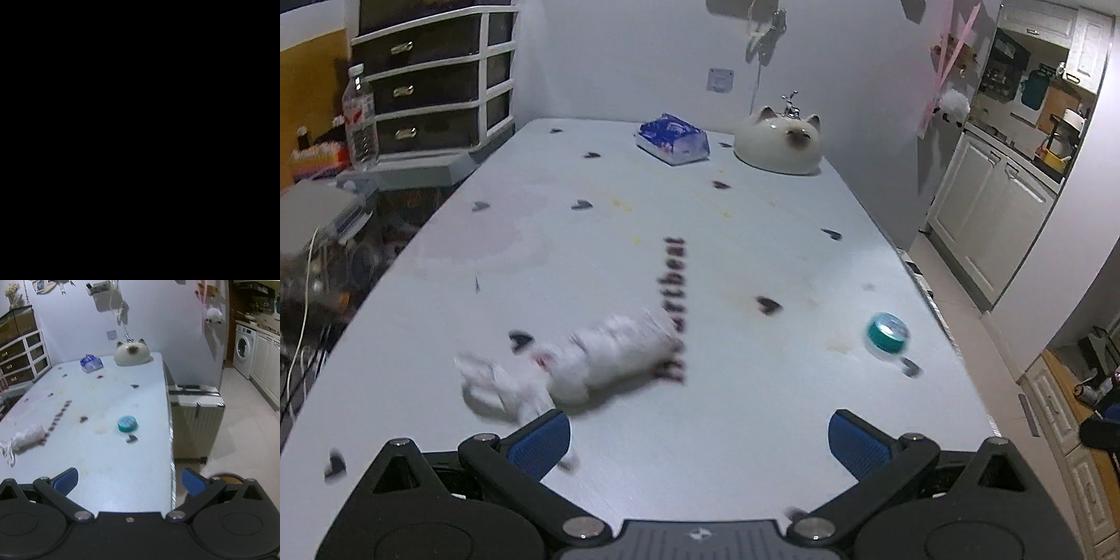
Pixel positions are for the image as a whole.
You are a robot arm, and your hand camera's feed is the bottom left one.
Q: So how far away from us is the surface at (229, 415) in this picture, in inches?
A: 61 inches
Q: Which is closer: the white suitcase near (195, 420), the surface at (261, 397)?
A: the white suitcase near (195, 420)
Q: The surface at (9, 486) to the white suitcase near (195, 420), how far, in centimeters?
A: 92 centimeters
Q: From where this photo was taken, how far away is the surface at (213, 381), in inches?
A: 38 inches
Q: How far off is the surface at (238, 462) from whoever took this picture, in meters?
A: 1.10 meters
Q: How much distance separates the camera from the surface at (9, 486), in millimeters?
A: 60 millimeters
